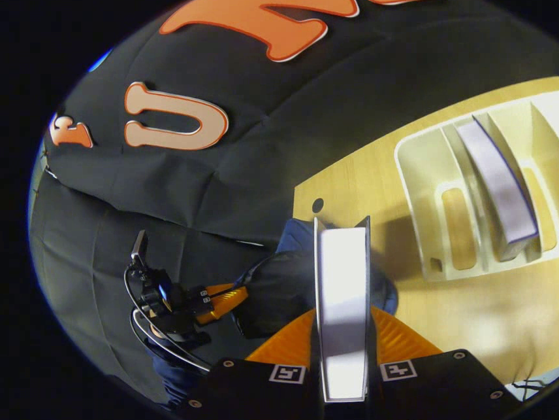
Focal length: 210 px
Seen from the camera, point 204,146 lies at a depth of 54.0 centimetres.
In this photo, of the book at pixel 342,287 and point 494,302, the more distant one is point 494,302.
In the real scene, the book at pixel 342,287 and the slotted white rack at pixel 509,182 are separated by 19.0 centimetres, point to point.
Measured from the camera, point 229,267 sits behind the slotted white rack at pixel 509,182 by 82.2 centimetres.
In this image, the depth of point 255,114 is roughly 43.3 centimetres.
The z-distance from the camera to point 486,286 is 20.6 centimetres.
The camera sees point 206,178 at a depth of 69.3 centimetres.
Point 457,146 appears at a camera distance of 22.5 centimetres.
